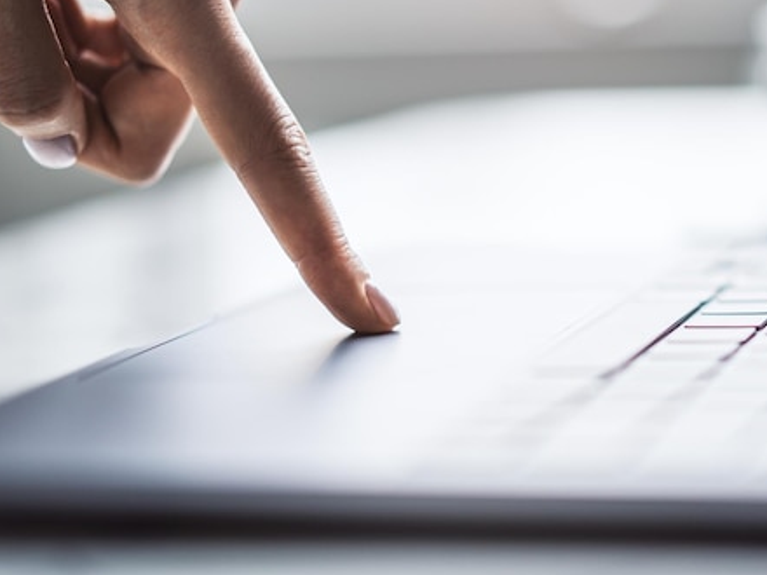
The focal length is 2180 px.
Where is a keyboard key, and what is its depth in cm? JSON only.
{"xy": [691, 351], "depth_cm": 36.3}
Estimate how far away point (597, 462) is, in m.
0.309
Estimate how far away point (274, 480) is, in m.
0.314
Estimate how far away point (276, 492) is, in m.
0.312
